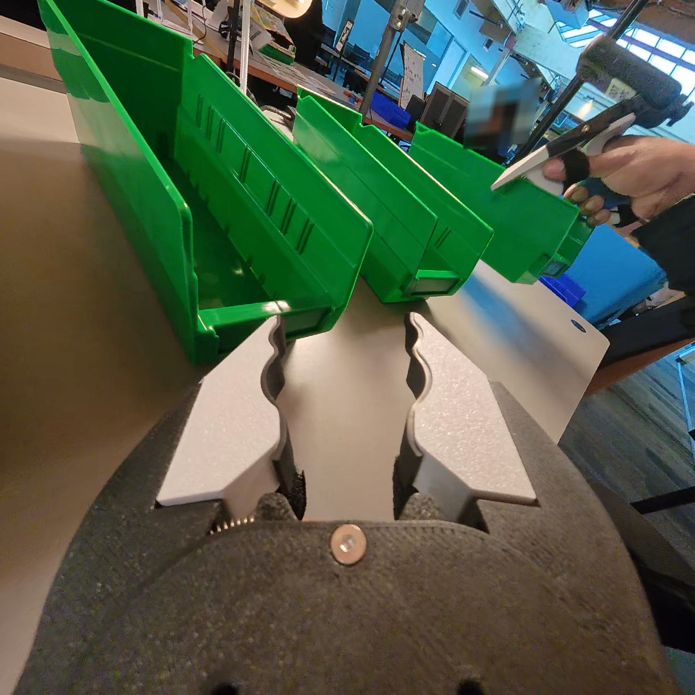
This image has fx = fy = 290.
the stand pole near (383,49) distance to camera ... 657 mm
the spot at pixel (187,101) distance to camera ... 275 mm
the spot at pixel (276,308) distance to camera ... 168 mm
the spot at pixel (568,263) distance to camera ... 398 mm
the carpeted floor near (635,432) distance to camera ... 2414 mm
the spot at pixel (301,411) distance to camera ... 190 mm
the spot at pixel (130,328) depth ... 176 mm
